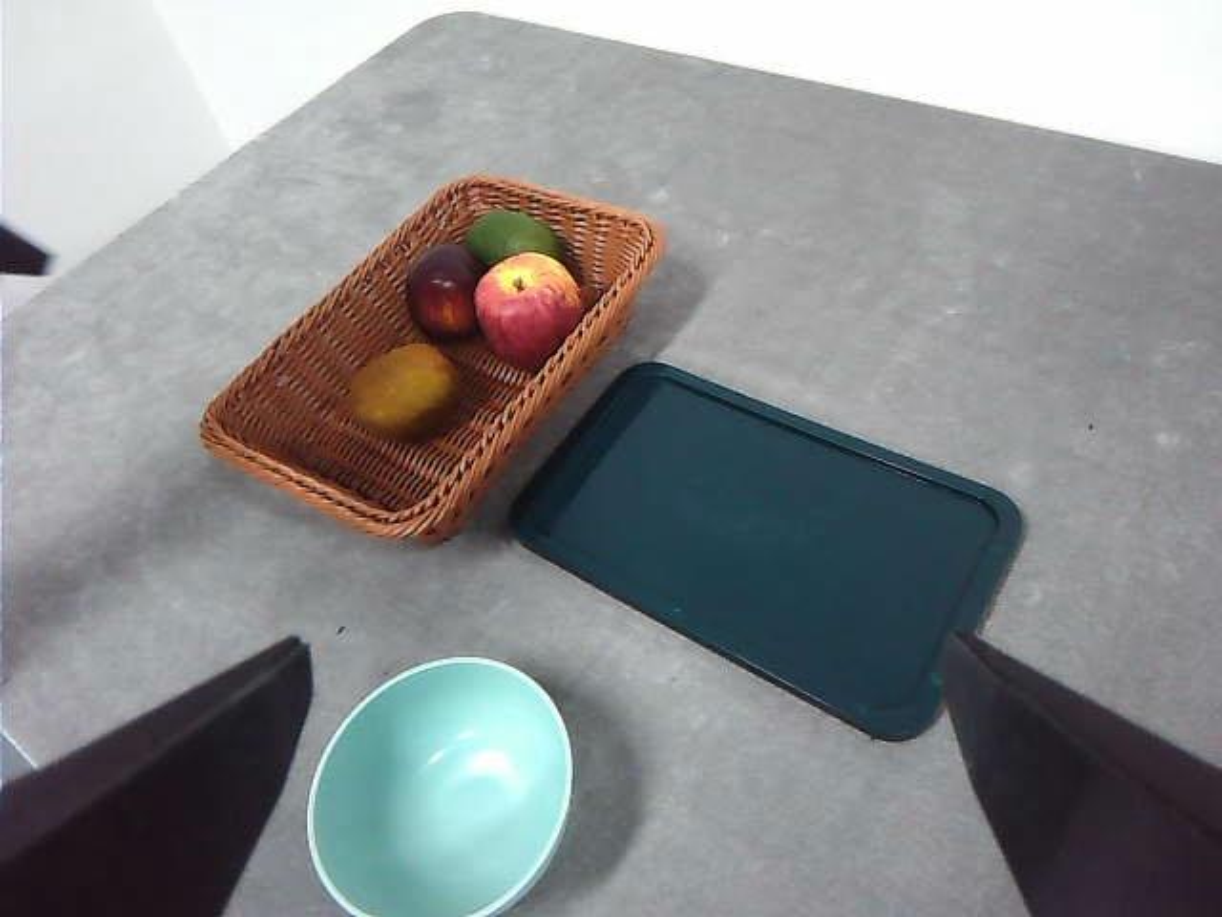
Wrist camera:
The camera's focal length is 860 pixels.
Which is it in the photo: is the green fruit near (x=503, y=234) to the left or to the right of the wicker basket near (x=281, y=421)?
right
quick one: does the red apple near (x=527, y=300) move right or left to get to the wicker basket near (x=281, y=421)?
left
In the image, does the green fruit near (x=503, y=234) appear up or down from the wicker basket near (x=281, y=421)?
up
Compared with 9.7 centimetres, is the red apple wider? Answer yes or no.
No.
